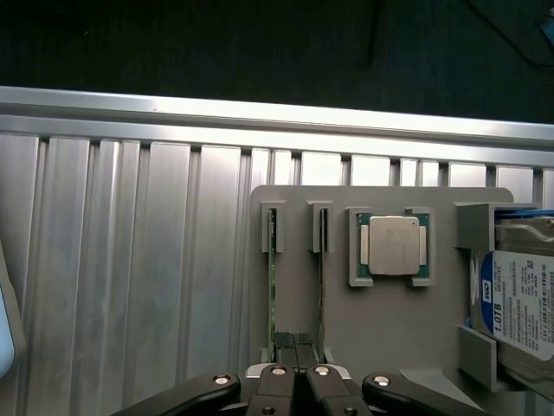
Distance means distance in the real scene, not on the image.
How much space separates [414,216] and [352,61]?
1048mm

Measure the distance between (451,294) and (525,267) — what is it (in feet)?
0.22

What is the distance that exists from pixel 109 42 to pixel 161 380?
47.23 inches

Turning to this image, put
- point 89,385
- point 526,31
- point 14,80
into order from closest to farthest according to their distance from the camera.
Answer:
point 89,385
point 14,80
point 526,31

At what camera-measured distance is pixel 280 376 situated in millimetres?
104

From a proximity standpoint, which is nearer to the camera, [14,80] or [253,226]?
[253,226]

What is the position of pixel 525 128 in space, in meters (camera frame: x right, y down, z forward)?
(0.206, -0.069, 0.278)

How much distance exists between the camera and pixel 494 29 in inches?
46.89

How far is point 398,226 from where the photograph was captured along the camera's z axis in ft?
0.82

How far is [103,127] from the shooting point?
0.872 ft

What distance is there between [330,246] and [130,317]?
16.3 centimetres

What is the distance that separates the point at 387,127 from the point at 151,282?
0.732 feet

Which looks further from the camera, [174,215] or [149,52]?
[149,52]

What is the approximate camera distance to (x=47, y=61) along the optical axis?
1.11 metres

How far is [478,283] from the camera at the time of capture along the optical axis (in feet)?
0.81

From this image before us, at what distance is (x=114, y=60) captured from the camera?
1.12 m

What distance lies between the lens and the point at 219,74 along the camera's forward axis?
1.13m

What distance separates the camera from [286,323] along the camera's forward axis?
0.842 ft

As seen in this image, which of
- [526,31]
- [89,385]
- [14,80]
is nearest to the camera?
[89,385]

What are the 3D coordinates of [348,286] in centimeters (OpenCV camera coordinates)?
(5.5, 5.7, 25.9)

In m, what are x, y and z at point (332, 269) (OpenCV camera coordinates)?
(0.043, 0.043, 0.259)

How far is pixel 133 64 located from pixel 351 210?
1.12 m

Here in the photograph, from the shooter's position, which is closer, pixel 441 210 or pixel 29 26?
pixel 441 210
